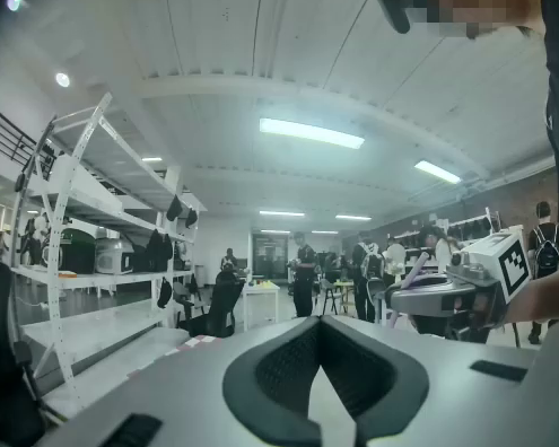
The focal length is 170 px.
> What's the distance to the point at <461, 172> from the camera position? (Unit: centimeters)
217.3 cm
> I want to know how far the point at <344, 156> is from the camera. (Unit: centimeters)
262.2 cm
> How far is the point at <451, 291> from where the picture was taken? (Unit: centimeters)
11.6 cm
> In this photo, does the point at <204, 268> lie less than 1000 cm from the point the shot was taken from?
Yes
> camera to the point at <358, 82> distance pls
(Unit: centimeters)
134.7 cm
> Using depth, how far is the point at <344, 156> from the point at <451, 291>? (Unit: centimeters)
292.4 cm
